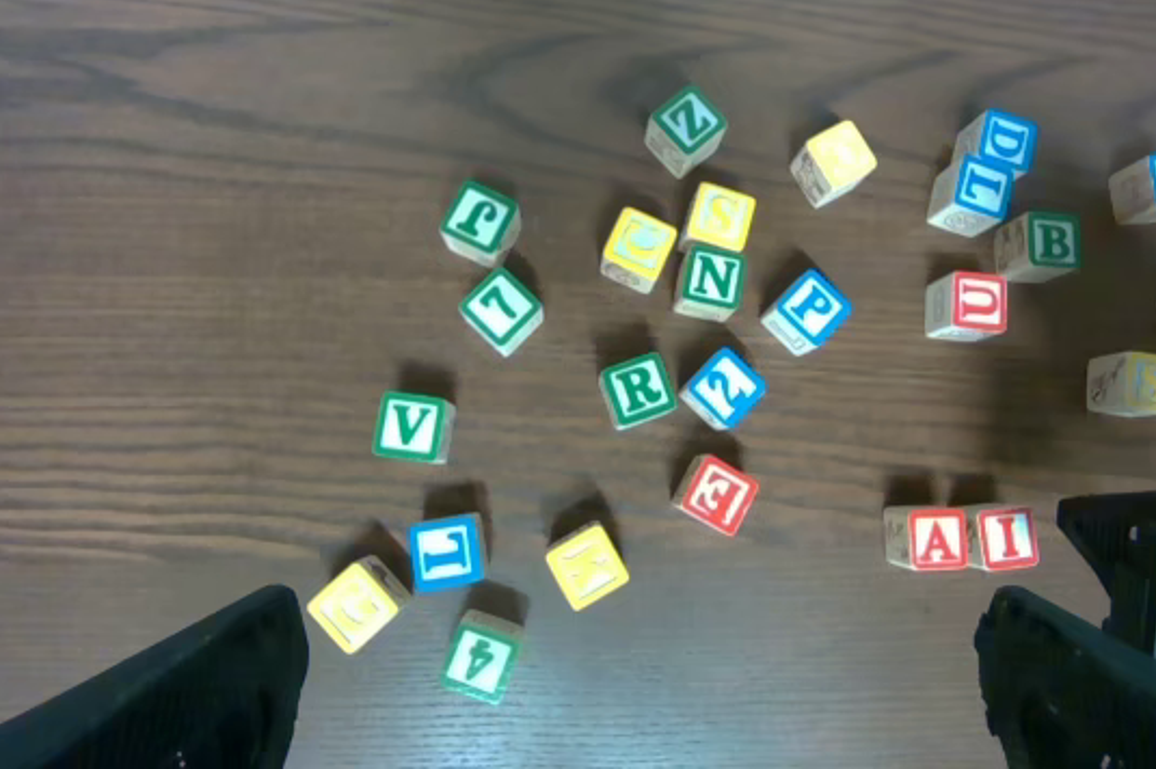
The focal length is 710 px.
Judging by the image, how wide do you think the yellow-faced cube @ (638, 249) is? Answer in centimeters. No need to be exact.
About 3 cm

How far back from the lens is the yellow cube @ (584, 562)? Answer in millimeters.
About 331 mm

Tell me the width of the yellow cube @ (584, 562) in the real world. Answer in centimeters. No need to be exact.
About 3 cm

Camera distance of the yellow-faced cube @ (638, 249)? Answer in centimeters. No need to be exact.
About 35 cm

